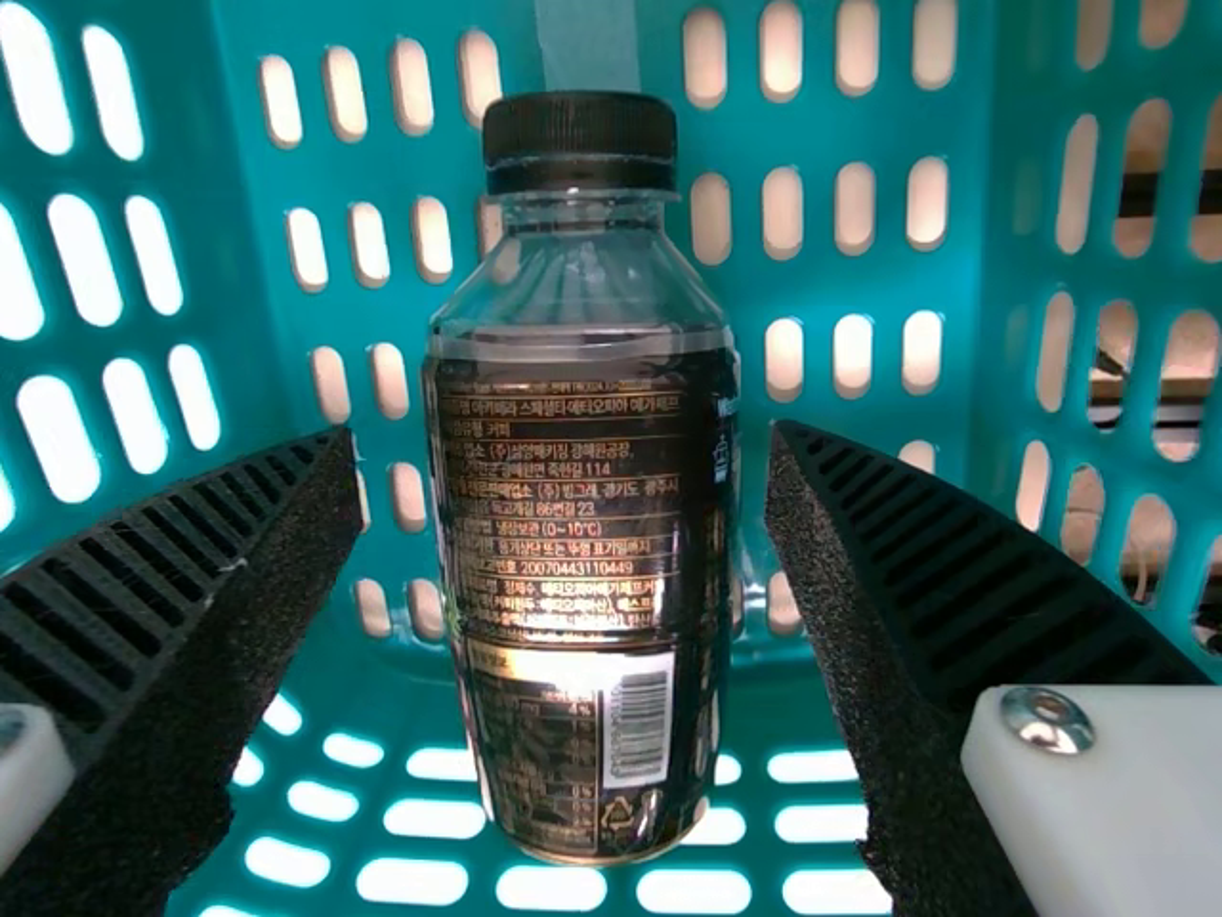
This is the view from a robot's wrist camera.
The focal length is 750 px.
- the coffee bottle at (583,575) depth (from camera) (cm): 14.5
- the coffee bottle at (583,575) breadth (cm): 6.3
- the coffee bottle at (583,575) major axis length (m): 0.163
